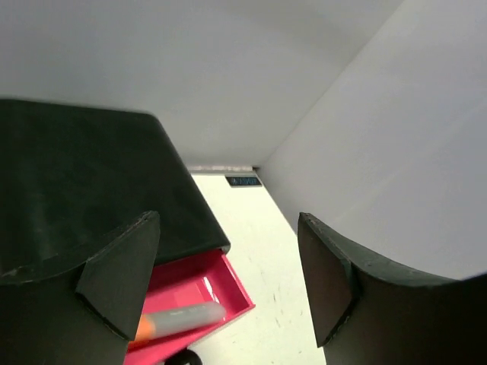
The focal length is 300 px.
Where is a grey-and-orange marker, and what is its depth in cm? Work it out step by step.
Location: (179, 319)
Edge pixels: (176, 308), (181, 331)
Span in pixels = sqrt((181 - 176)^2 + (331 - 308)^2) = 24 px
True span: about 1.8 cm
Depth = focal length * true span / span in pixels = 300 * 1.8 / 24 = 22.5 cm
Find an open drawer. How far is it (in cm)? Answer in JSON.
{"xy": [228, 285], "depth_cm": 30.2}
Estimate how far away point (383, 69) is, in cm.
59.4
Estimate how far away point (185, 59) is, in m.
0.444
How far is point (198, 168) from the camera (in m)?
0.669
